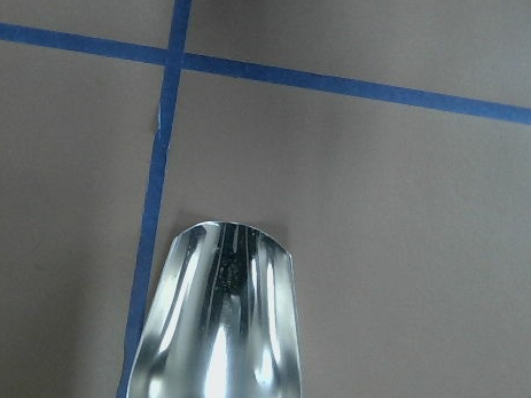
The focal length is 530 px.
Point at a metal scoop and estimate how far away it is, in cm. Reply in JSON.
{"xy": [216, 364], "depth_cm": 31.0}
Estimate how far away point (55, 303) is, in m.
0.326
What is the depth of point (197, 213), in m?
0.328
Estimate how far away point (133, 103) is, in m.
0.323
